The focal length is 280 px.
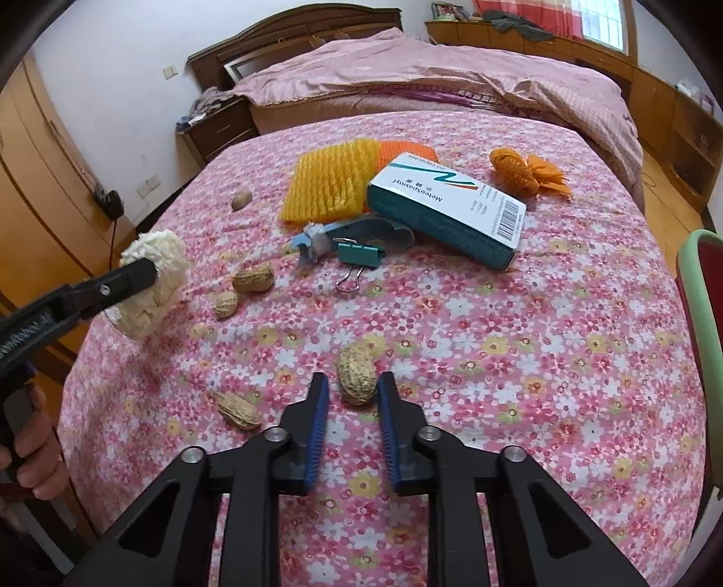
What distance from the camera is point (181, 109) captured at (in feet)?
3.995

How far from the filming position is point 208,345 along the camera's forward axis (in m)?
0.160

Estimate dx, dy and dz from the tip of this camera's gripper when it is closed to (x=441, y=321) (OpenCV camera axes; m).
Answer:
(0.042, -0.030, 0.005)

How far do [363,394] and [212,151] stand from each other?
176.0 centimetres

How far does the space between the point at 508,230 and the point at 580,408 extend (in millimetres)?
98

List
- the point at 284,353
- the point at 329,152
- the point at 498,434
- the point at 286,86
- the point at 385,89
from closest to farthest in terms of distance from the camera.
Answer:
the point at 498,434
the point at 284,353
the point at 329,152
the point at 385,89
the point at 286,86

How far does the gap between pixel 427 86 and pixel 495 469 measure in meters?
0.931

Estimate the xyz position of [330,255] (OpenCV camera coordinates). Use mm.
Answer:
(-15, -34, 175)

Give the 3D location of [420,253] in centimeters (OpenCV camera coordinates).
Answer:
(3.9, -3.3, 15.9)

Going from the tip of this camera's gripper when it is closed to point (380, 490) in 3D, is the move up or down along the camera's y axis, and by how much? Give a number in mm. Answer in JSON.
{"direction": "down", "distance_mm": 38}

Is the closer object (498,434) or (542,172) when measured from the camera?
(498,434)

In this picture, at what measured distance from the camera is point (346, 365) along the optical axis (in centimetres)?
12.3

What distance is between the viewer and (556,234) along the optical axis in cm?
14.6

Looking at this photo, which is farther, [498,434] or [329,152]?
[329,152]

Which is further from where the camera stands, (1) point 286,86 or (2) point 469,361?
(1) point 286,86

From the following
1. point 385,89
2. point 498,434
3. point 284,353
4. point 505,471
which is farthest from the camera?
point 385,89

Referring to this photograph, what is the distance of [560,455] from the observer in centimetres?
8.3

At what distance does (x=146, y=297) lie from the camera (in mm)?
131

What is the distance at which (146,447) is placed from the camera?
5.06 inches

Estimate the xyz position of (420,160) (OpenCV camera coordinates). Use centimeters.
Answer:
(4.1, -9.4, 15.7)

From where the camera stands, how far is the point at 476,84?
1.706 feet

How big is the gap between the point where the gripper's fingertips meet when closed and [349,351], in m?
0.017

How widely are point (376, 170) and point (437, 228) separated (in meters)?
0.051

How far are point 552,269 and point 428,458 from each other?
0.131 m

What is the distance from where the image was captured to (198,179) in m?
0.347

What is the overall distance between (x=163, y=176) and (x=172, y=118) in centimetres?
41.9

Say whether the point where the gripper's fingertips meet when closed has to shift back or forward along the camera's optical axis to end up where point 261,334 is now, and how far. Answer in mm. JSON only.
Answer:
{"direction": "forward", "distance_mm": 25}
